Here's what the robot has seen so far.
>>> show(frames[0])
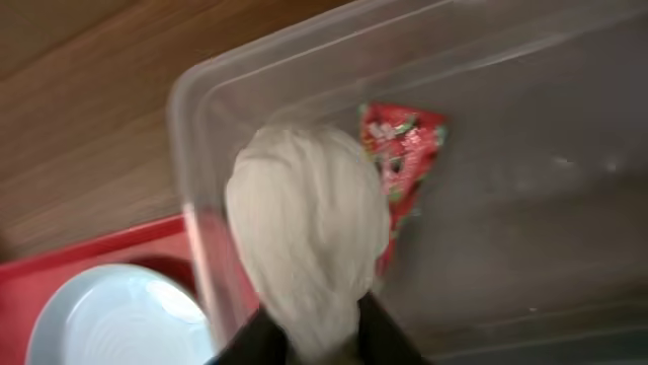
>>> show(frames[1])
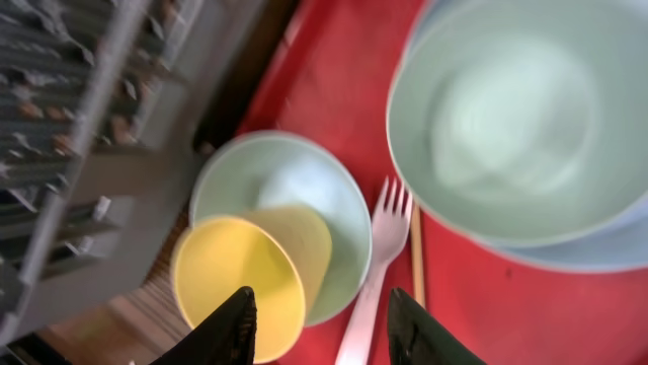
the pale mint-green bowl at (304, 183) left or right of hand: Left
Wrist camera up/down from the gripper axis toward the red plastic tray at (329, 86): Up
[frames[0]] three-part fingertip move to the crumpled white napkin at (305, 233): 0.3 cm to the left, then 2.7 cm up, then 0.6 cm back
